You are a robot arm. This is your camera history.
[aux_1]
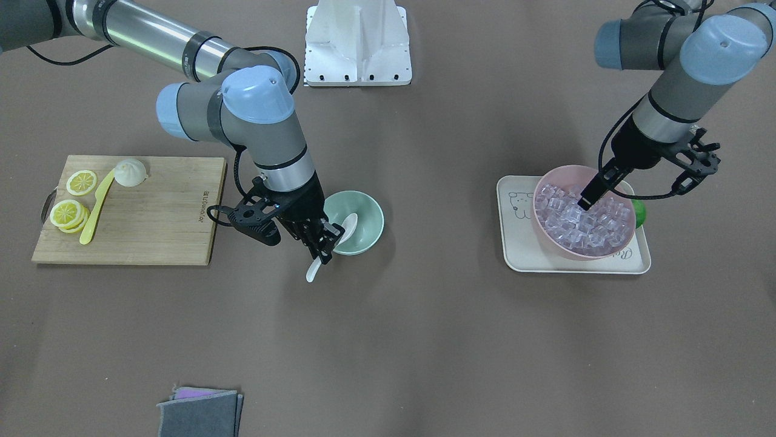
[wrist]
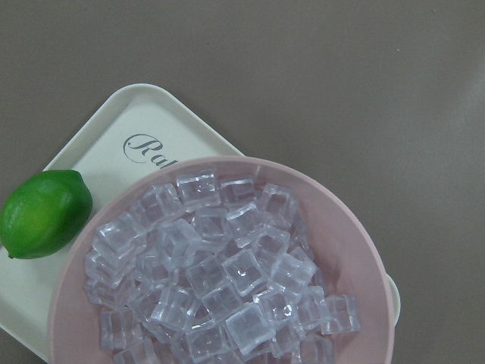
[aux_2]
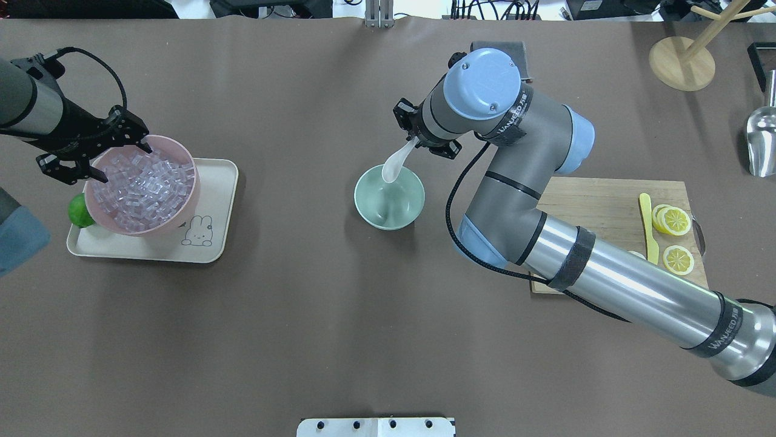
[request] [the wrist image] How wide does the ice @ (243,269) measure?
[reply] 2.0 centimetres
